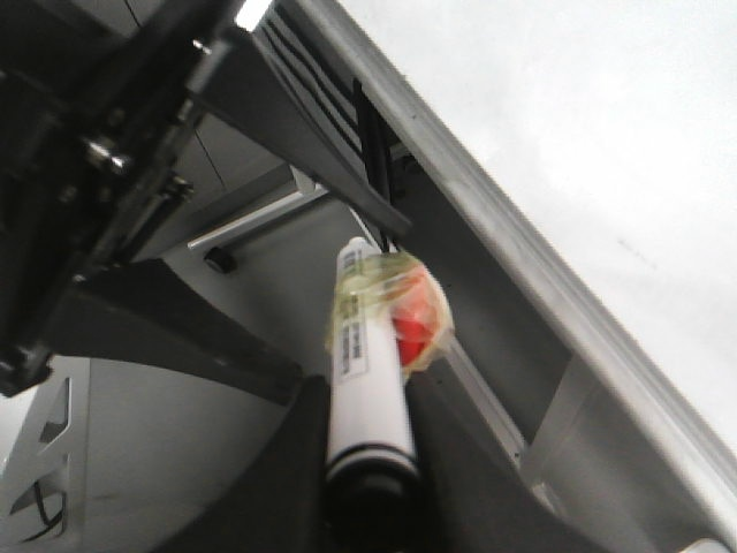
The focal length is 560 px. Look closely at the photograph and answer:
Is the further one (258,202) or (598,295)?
(258,202)

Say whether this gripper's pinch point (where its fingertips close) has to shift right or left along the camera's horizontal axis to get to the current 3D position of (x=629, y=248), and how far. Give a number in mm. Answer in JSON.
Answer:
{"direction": "right", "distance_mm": 95}

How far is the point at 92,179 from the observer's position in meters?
0.152

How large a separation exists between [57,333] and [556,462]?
423 millimetres

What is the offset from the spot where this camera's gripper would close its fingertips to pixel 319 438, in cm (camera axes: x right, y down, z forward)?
(-0.9, -0.5, -3.0)

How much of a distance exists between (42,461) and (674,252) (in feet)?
1.463

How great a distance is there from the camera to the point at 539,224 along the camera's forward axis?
0.240 meters

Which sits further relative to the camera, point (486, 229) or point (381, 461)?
point (486, 229)

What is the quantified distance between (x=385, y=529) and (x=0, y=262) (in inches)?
4.86

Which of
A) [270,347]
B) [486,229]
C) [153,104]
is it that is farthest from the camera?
[486,229]

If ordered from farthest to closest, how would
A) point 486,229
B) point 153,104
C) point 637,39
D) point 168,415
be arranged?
point 168,415
point 486,229
point 637,39
point 153,104

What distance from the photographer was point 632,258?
0.211 metres

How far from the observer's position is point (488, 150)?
259 mm

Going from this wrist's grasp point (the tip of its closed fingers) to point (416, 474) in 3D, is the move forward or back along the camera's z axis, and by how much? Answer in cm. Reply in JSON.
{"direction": "back", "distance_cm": 3.7}

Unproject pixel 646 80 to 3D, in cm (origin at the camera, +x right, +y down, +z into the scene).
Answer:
(10.0, -6.7, 20.8)

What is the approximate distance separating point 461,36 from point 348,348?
20.9 centimetres

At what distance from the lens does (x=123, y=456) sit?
987 mm

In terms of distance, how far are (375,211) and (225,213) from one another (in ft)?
4.165

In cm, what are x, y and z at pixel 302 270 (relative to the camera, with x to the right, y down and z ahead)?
(-16.5, 1.4, 131.3)

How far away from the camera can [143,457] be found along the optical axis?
0.983 meters

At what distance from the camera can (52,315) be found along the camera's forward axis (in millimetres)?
153

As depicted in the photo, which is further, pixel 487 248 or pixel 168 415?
pixel 168 415

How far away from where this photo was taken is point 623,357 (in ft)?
0.694

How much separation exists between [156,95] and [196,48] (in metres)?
0.017

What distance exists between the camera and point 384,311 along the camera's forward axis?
12.7cm

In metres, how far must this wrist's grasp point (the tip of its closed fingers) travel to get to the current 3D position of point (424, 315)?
0.026

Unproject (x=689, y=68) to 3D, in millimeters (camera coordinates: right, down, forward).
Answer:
(110, -68, 197)
